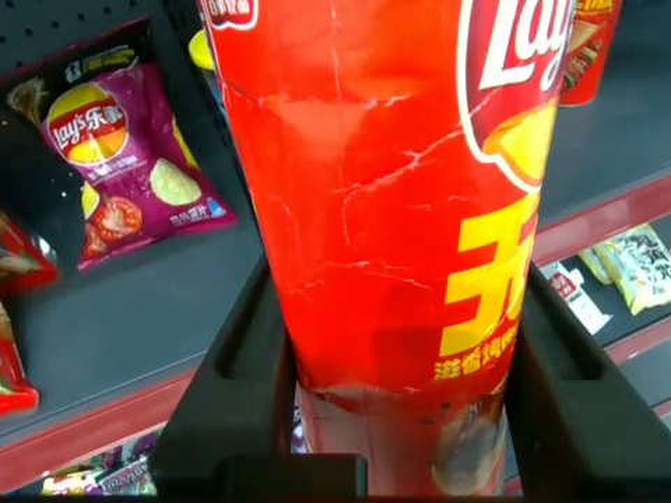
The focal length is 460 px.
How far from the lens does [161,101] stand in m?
0.51

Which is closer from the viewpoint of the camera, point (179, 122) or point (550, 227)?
point (550, 227)

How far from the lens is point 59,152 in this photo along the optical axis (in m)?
0.46

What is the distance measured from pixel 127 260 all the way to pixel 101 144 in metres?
0.12

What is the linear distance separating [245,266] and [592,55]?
44.6cm

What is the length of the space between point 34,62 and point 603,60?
60.7 cm

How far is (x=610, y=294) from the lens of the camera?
83.1 centimetres

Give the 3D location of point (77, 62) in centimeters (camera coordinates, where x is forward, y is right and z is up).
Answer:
(46.9, -25.4, 18.7)

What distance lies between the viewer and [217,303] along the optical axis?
436mm

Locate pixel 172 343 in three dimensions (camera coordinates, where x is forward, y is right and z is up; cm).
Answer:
(41.3, -14.3, -8.1)

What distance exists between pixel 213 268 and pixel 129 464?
49.5 centimetres

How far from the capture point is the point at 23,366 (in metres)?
0.43

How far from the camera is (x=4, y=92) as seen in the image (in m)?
0.48

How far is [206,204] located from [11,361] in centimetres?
22.2

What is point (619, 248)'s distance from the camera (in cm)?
86.4

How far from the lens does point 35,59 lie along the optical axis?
48.6 centimetres

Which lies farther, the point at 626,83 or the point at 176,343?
the point at 626,83

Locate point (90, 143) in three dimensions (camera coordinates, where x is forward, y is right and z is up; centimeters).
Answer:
(44.7, -23.1, 10.2)

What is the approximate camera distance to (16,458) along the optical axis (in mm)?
389

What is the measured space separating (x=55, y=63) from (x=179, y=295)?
0.27m
